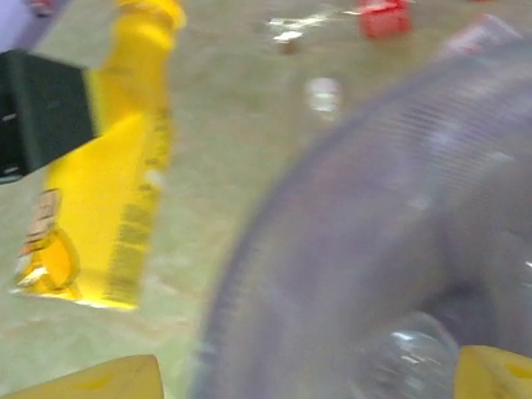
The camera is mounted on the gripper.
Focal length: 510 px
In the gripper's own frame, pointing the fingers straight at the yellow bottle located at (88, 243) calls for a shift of 4.4 inches to the left and 2.8 inches down.
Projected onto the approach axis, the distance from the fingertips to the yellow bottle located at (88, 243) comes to 6.2 inches.
